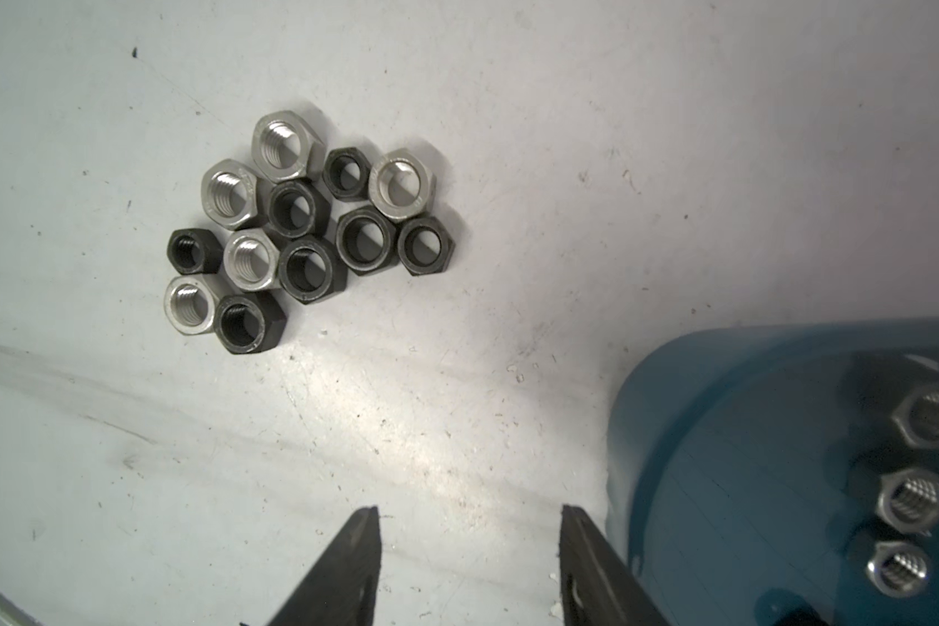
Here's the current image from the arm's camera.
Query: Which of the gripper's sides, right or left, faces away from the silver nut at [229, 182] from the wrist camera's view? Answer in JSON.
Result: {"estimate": "right"}
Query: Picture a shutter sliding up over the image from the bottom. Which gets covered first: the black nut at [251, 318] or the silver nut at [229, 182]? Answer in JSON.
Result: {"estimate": "the black nut"}
